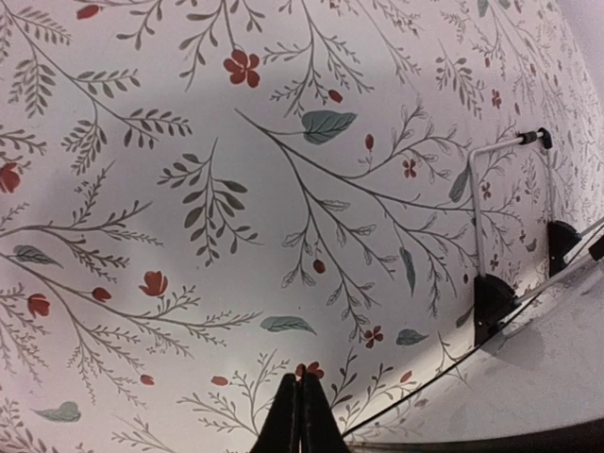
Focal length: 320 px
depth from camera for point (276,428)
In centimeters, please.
6.3 centimetres
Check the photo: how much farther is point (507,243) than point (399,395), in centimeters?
3.8 centimetres
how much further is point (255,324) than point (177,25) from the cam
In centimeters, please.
3.1 centimetres
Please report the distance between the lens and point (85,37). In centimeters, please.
10.3 centimetres
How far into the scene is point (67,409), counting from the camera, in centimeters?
11.2 centimetres
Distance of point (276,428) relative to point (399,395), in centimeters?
17.8 centimetres
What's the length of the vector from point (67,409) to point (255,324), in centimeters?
11.0 centimetres
